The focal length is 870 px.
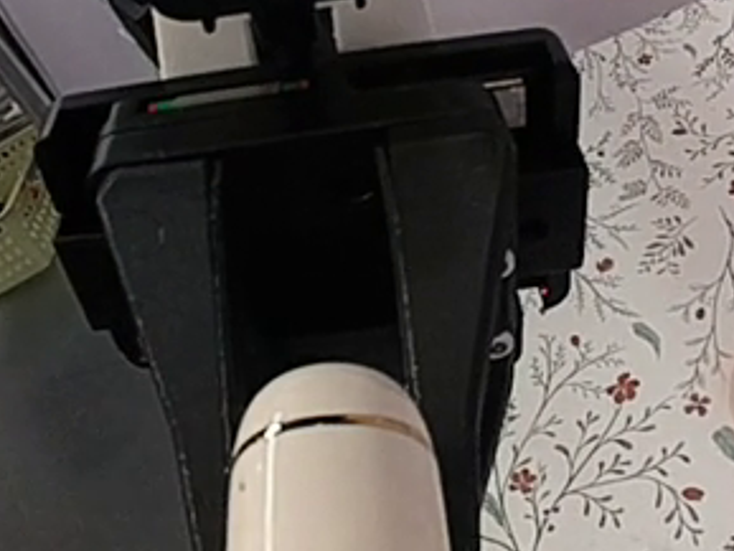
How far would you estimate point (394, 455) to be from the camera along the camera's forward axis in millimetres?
80

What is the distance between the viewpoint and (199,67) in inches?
7.11

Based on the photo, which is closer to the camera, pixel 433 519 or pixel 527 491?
pixel 433 519

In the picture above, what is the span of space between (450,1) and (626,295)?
0.35 meters

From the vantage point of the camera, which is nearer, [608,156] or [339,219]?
[339,219]

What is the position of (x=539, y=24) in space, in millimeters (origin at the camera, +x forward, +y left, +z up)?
(764, -161, 229)

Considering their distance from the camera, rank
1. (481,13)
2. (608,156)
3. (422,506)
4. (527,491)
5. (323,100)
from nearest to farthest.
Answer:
(422,506) → (323,100) → (527,491) → (608,156) → (481,13)

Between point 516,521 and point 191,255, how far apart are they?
369mm

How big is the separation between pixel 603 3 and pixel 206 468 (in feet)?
2.40

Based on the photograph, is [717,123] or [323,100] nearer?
[323,100]

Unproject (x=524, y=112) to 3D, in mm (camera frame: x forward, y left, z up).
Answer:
(156, -29, 30)

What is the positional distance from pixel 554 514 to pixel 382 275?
32.4 centimetres

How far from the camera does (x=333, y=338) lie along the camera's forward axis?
17.1 centimetres

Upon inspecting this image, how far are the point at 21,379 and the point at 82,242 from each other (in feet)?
2.22

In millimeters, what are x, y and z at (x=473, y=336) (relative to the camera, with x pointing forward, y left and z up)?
(119, -15, -8)

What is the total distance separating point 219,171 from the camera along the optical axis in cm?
13.7

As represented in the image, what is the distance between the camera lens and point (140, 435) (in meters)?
0.64

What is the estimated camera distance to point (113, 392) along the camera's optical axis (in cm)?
69.3

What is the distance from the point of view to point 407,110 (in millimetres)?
139

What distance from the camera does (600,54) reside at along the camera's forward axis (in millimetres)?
697

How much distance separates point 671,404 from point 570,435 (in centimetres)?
5.9

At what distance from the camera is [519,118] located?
0.512 ft

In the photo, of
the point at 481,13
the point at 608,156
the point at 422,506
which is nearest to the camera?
the point at 422,506
